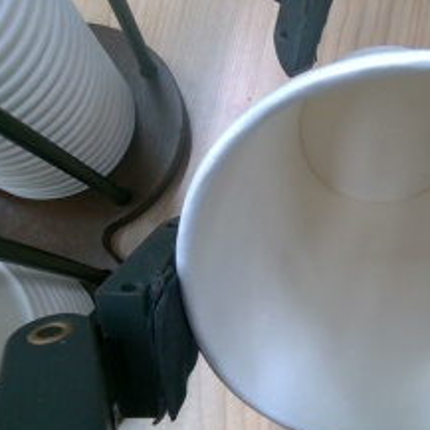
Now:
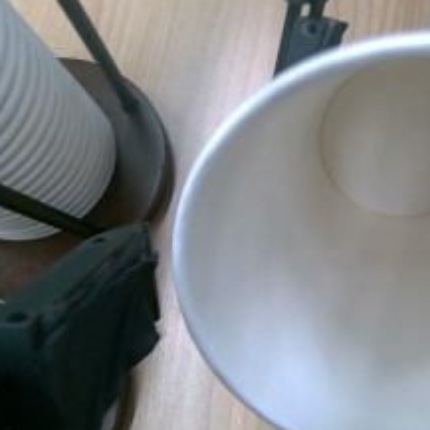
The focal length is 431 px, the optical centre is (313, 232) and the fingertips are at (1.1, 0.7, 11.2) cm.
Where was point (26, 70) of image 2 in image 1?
[59, 33]
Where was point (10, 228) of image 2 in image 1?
[37, 186]
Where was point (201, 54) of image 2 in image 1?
[215, 22]
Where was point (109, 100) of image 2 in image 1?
[129, 64]
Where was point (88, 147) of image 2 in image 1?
[111, 110]
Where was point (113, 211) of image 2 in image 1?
[134, 171]
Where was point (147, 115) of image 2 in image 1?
[165, 81]
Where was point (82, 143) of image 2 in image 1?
[105, 106]
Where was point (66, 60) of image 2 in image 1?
[95, 26]
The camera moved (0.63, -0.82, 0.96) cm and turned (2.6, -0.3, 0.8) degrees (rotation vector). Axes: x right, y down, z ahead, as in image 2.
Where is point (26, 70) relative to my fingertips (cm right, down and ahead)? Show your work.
In image 1: (59, 33)
Lens distortion: small
With the camera's turn undone = (59, 33) rotated by (-2.6, 0.3, -0.8) degrees = (64, 60)
Shift in x = 64 − 26 = 38 px
Pixels from centre = 64 − 313 = -249 px
Depth = (focal length × move right − pixels from centre × move ahead) / shift = (431 × 0.63 − (-249) × 0.96) / 38 = (271.53 − (-239.04)) / 38 = 510.57 / 38 = 13.4 cm
Right of the camera = (x − centre x) × depth / focal length = (26 − 313) × 13.4 / 431 = -8.9 cm
Down from the camera = (y − centre y) × depth / focal length = (70 − 232) × 13.4 / 431 = -5.0 cm
Offset = (right, down, depth) − fingertips = (-8.9, -5.0, 13.4) − (1.1, 0.7, 11.2) = (-10.0, -5.7, 2.2) cm
If I closed now, would that point be between the fingertips? no
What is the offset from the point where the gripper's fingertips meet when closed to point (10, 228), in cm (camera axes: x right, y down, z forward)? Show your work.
In image 1: (37, 186)
Lens distortion: small
With the camera's turn undone = (37, 186) rotated by (-2.6, 0.3, -0.8) degrees = (41, 210)
Shift in x = 41 − 10 = 31 px
Pixels from centre = 41 − 313 = -272 px
Depth = (focal length × move right − pixels from centre × move ahead) / shift = (431 × 0.63 − (-272) × 0.96) / 31 = (271.53 − (-261.12)) / 31 = 532.65 / 31 = 17.2 cm
Right of the camera = (x − centre x) × depth / focal length = (10 − 313) × 17.2 / 431 = -12.1 cm
Down from the camera = (y − centre y) × depth / focal length = (228 − 232) × 17.2 / 431 = -0.2 cm
Offset = (right, down, depth) − fingertips = (-12.1, -0.2, 17.2) − (1.1, 0.7, 11.2) = (-13.2, -0.9, 6.0) cm
If I closed now, would that point be between the fingertips? no
